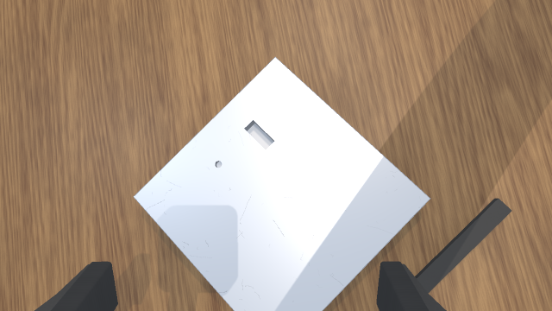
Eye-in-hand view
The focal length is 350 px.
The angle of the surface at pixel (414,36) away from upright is 90 degrees.
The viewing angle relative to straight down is 11 degrees.
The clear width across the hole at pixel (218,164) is 0.2 in.
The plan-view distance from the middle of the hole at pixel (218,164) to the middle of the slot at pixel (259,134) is 1.2 in.
